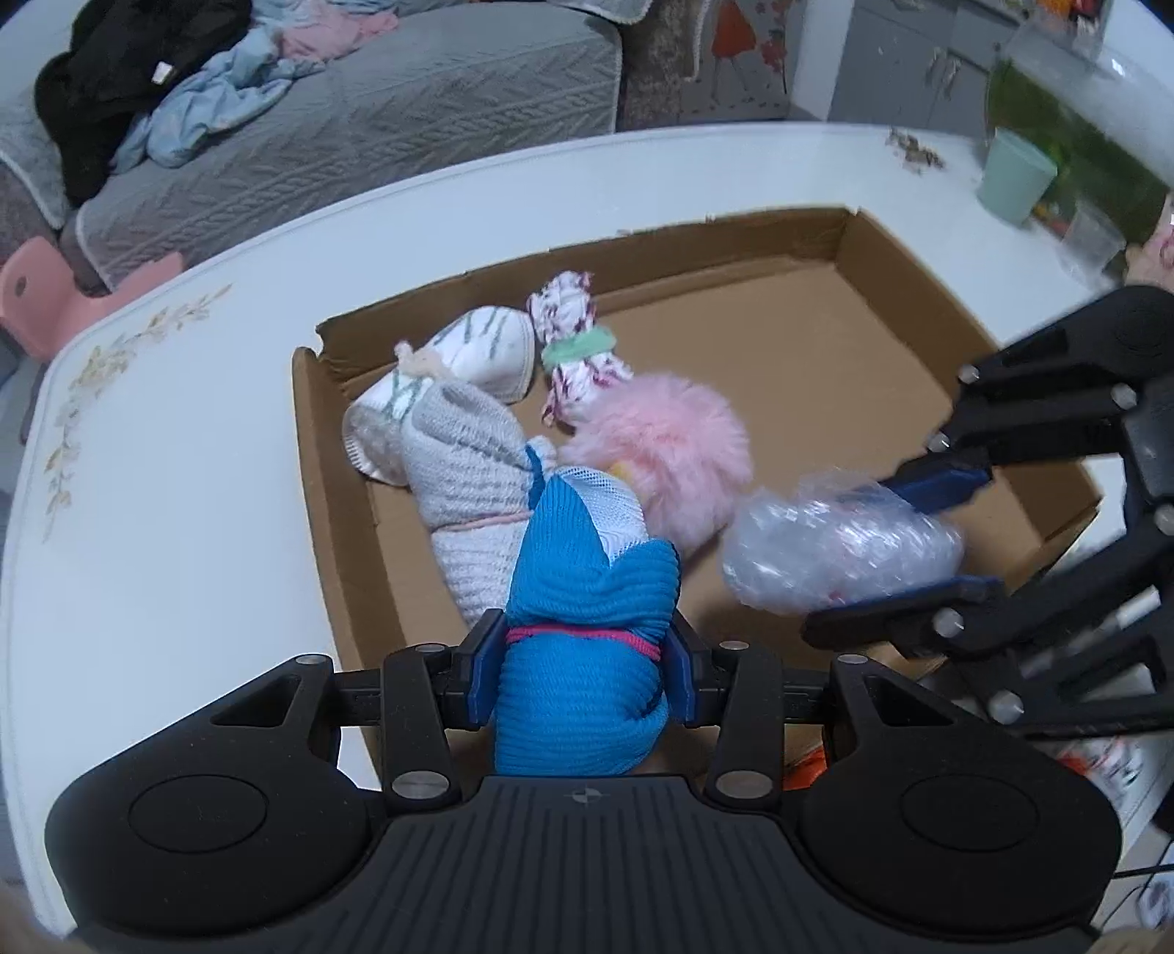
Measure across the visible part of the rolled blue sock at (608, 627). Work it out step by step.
Real size: about 3.9 cm
Endpoints: (508, 620), (666, 632)
Apparent size = sqrt((666 - 508)^2 + (632 - 620)^2) = 158 px
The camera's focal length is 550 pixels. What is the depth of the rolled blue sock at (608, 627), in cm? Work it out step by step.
Depth = focal length * real size / apparent size = 550 * 3.9 / 158 = 13.6 cm
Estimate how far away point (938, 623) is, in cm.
10.9
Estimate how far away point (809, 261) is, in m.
0.299
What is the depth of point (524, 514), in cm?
18.0
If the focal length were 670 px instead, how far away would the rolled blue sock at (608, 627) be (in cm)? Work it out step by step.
Depth = focal length * real size / apparent size = 670 * 3.9 / 158 = 16.5 cm
